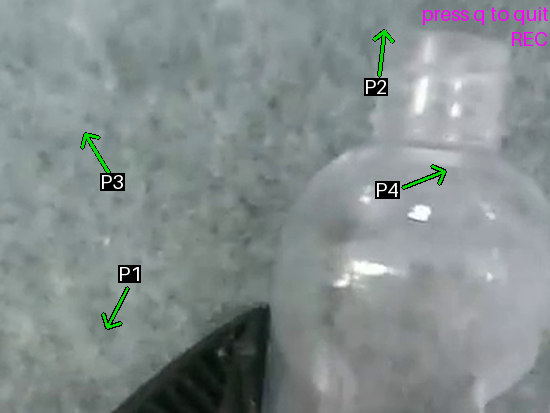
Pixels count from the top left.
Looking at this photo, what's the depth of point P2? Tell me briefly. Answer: Around 4.8 inches.
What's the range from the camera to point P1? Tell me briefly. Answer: Roughly 4.8 inches.
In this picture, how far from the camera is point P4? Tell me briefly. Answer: Depth: 4.6 inches.
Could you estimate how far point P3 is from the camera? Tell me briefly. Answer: Somewhere near 4.7 inches.
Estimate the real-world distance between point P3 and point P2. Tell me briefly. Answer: Close to 2.1 inches.
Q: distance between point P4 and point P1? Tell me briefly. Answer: Close to 2.4 inches.
